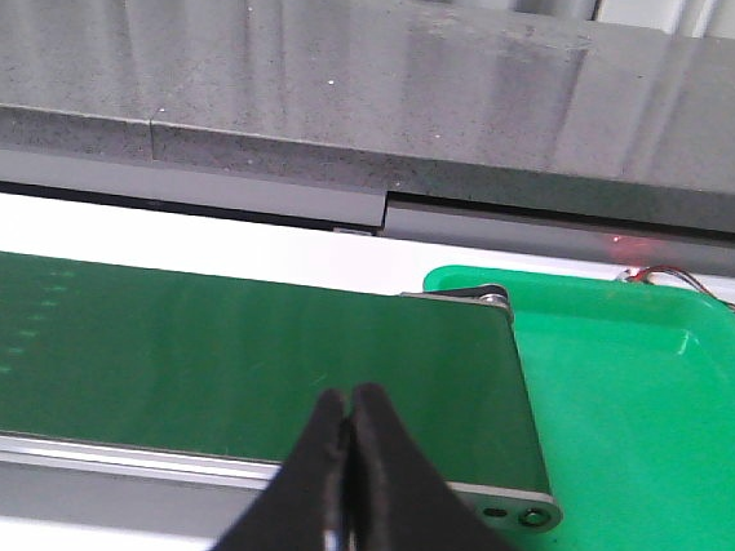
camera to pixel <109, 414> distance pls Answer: 33.1cm
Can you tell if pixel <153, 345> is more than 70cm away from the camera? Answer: No
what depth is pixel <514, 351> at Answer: 41.0cm
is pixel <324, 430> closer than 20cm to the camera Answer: Yes
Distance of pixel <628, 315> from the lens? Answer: 55.4cm
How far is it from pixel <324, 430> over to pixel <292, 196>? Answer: 52.3cm
